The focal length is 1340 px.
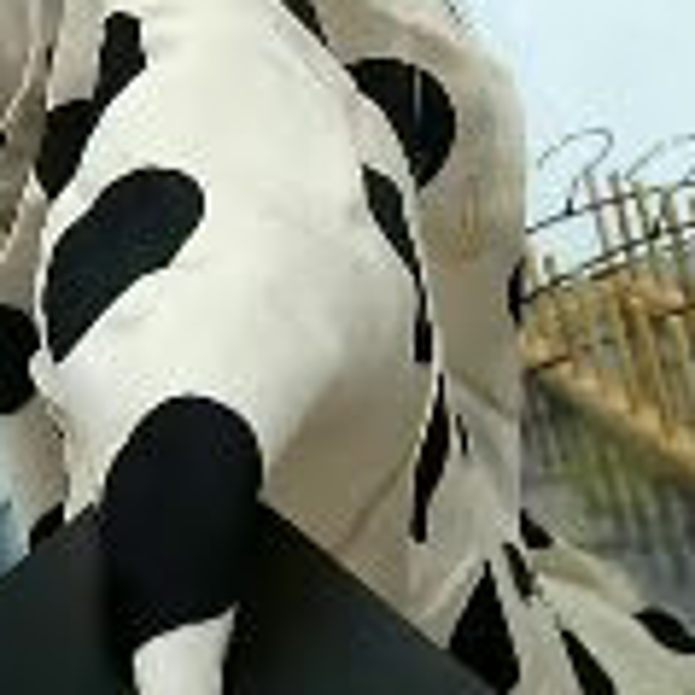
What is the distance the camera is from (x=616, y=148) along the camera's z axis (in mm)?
1272

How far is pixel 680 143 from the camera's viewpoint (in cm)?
127.5

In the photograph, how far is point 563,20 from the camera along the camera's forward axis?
4.046 feet

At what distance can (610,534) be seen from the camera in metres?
0.75

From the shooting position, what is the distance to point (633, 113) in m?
1.27

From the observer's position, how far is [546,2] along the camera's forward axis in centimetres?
122.6

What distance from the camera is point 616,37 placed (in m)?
1.24

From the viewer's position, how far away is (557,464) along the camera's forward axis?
0.85m

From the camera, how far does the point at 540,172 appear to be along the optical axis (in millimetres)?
1264
